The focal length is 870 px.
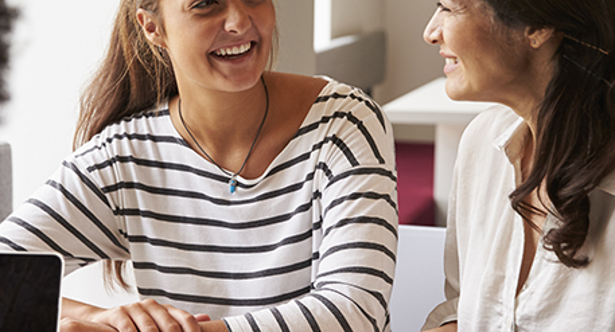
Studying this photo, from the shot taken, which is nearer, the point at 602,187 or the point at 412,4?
the point at 602,187

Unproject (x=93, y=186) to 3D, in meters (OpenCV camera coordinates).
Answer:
(-0.33, 0.03, 1.33)

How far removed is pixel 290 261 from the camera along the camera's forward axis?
1286 mm

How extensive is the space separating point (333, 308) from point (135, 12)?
0.65m

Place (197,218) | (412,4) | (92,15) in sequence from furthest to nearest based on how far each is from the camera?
(412,4) > (92,15) > (197,218)

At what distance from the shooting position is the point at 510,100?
1238mm

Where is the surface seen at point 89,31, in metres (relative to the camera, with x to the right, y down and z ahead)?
(-0.60, -0.37, 2.35)

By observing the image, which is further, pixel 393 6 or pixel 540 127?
pixel 393 6

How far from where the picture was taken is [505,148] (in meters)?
1.28

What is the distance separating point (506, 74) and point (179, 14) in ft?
1.62

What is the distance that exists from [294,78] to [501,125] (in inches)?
13.3

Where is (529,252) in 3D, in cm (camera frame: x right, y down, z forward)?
(30, 12, 123)

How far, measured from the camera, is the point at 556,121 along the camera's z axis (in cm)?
116

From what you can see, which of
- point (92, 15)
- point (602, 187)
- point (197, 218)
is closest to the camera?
point (602, 187)

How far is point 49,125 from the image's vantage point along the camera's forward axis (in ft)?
8.04

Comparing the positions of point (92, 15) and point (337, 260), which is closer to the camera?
point (337, 260)

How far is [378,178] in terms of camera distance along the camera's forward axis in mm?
1251

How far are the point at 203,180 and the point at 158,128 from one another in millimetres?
135

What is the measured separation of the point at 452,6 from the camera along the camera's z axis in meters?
1.21

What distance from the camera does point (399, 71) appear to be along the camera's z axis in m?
5.84

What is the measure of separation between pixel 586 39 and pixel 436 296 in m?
0.78

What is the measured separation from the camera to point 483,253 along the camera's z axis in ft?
4.19

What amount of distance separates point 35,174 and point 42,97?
0.81ft
